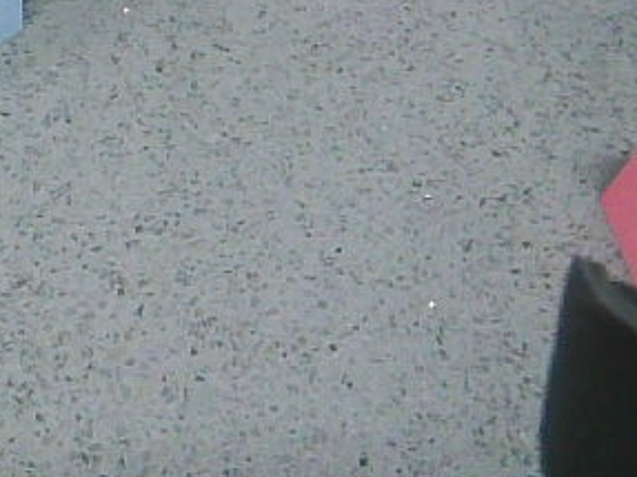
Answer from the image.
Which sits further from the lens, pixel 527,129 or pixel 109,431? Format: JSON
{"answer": "pixel 527,129"}

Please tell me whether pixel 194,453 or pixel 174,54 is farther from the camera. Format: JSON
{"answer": "pixel 174,54"}

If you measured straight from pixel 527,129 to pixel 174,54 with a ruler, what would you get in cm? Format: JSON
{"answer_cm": 12.3}

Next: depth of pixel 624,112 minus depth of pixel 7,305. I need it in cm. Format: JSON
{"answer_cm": 8.0}

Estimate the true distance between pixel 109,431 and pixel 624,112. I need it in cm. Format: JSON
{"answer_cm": 21.0}

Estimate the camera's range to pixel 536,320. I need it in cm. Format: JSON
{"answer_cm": 34.6}

